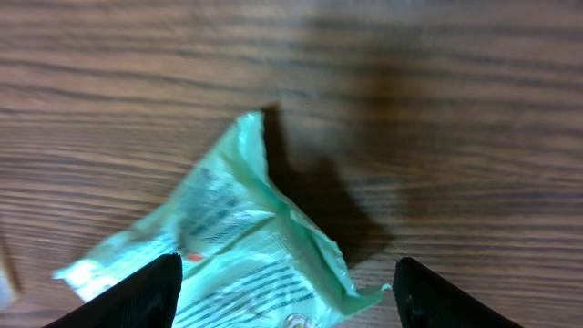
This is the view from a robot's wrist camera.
In gripper coordinates, the offset from the fingertips to the snack packet @ <266, 278> is 8 millimeters to the left, 13 millimeters down and 10 millimeters forward.
